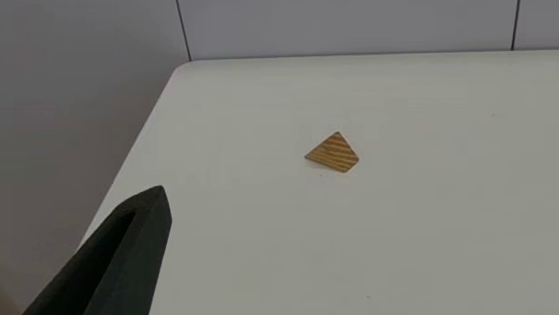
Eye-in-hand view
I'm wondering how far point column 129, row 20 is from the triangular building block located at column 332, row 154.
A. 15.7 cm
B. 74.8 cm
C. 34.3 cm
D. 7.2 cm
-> C
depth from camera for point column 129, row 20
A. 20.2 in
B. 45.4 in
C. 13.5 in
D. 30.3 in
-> D
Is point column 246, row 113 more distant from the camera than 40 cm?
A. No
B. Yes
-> B
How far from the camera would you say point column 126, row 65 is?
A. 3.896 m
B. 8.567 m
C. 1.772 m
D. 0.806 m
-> D
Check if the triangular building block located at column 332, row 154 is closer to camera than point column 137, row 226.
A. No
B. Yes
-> A
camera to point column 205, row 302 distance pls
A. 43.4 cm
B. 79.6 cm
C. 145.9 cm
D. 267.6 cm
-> A
